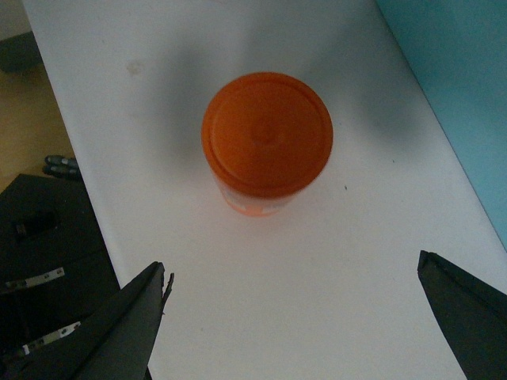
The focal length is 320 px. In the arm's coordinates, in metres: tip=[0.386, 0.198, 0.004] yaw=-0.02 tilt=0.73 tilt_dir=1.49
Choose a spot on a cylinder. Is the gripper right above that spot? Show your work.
Cylinder: pixel (267, 142)
Spot straight below the gripper: (257, 262)
Gap right in the picture ≈ -0.004 m
Gap up in the picture ≈ 0.041 m
Picture right, in the arm's axes = (cos(yaw), sin(yaw)) = (cos(-0.02), sin(-0.02)) = (1.000, -0.020)
Picture up, in the arm's axes = (-sin(yaw), cos(yaw)) = (0.020, 1.000)
Move = gap right · picture right + gap up · picture up = -0.004 · (1.000, -0.020) + 0.041 · (0.020, 1.000) = (-0.003, 0.041) m
Target = tip + move = (0.386, 0.198) + (-0.003, 0.041) = (0.383, 0.239) m
Length of the move = √((-0.003)² + 0.041²) = 0.041 m
Lined up (within 0.02 m)? 0.041 ≥ 0.02, so no
